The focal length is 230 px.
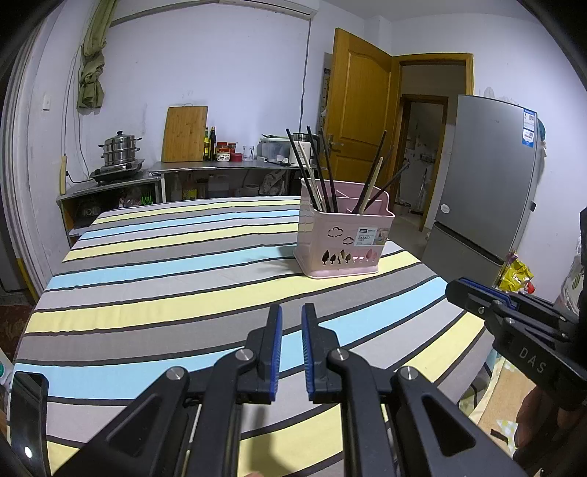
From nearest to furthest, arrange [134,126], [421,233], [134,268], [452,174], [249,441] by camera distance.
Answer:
[249,441], [134,268], [452,174], [134,126], [421,233]

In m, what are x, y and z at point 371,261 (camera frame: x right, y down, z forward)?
(0.142, 0.017, 0.377)

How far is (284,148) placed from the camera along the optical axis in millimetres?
1520

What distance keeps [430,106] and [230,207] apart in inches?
133.05

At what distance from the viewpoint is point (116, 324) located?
20.8cm

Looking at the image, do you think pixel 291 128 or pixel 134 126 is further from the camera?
pixel 291 128

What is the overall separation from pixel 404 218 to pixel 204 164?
3.006 metres

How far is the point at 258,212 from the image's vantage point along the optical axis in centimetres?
60.9

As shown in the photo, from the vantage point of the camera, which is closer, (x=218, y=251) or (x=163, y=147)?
(x=218, y=251)

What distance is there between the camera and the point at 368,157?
5.766ft

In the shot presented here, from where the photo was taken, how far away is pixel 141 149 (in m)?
1.251

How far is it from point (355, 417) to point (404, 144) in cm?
377.2

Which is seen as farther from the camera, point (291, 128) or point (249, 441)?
point (291, 128)

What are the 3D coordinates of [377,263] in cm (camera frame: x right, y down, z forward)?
(15.8, 2.2, 38.8)

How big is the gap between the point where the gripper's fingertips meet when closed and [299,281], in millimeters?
212

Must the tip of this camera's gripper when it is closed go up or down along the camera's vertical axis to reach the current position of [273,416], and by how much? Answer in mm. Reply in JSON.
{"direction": "down", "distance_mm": 108}

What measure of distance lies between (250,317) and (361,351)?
13.7cm

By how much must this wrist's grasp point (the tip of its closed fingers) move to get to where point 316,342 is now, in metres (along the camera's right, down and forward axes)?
(0.011, 0.002, -0.044)

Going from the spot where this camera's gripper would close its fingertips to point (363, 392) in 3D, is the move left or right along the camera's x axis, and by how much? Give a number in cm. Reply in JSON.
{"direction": "right", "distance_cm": 2.3}

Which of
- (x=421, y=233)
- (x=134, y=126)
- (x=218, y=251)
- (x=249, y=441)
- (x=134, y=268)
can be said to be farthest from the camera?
(x=421, y=233)

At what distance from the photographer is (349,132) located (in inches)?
61.23

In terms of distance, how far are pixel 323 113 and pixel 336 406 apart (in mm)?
1834

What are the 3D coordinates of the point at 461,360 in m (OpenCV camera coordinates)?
(0.227, 0.144, 0.209)

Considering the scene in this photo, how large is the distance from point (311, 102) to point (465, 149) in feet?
4.383

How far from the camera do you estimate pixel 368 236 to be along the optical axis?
0.344 m

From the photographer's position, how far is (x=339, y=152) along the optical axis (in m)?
1.603

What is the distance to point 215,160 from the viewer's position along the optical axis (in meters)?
1.509
